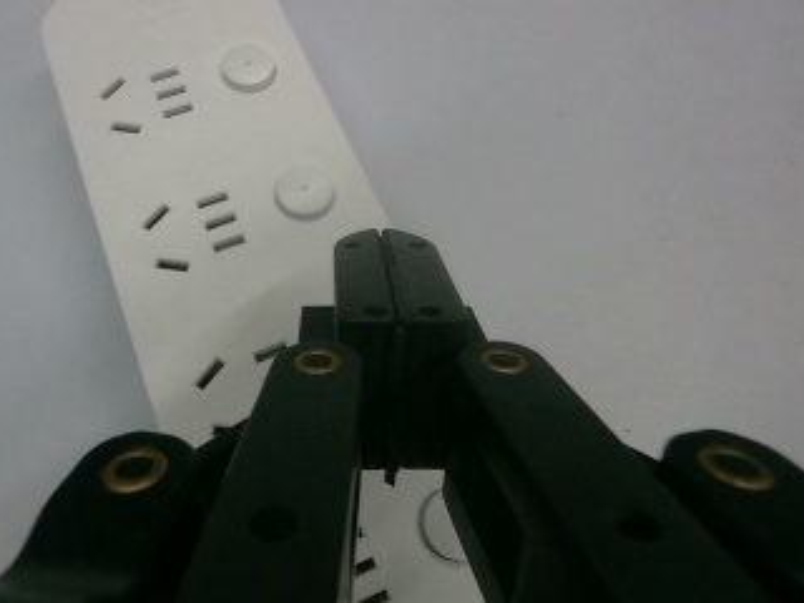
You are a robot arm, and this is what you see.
**Question:** If someone blew on the strip from the side facing away from the middle of the photo, which way would it drift in the image, right or left?
**Answer:** right

**Question:** Suppose the strip gets nudged to the right in the picture; would it end up more centred?
**Answer:** yes

